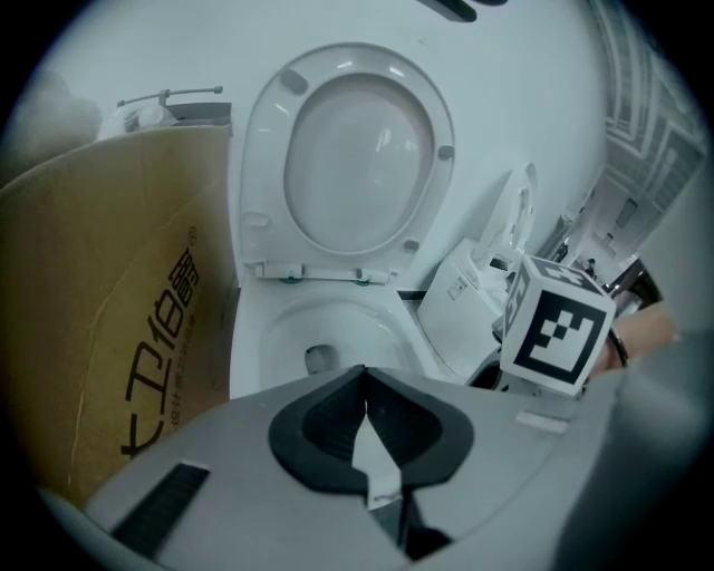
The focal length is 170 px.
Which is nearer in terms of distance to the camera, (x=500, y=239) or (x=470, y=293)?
(x=500, y=239)

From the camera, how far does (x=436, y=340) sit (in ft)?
2.728

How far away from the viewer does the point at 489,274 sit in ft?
2.176

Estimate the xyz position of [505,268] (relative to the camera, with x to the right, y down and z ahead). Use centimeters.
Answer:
(79.9, -9.0, 74.8)

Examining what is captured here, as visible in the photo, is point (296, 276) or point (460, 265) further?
point (460, 265)

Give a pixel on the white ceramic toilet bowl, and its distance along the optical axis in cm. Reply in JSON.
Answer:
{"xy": [336, 323], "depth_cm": 42.7}

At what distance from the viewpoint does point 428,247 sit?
771mm

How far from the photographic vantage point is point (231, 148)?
0.293m

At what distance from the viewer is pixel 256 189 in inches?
7.72

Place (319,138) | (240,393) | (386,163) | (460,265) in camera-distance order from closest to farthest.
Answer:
(240,393)
(319,138)
(386,163)
(460,265)

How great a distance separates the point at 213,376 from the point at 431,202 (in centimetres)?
60.6

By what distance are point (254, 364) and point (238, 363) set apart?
0.078ft

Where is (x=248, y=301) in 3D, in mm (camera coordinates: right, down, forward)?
(-196, 30, 267)

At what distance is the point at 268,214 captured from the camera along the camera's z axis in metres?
0.225

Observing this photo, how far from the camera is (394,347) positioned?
381 millimetres

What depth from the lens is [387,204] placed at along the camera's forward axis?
289 millimetres

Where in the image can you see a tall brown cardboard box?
(100, 313)

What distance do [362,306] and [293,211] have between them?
0.252 metres

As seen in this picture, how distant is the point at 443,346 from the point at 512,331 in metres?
0.834
